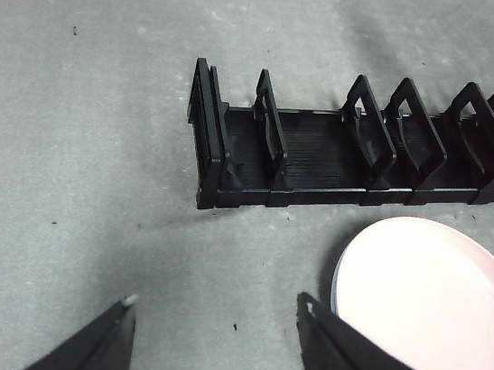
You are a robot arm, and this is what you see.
[request] Give the distance from the end effector fingertips to the rack @ 265,154. Spell it out.
[reply] Three hundred sixteen millimetres
[request] How big is the sideways gap from the hand to the pink plate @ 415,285, and which way? Spell it out.
[reply] Right: one hundred eighty-eight millimetres
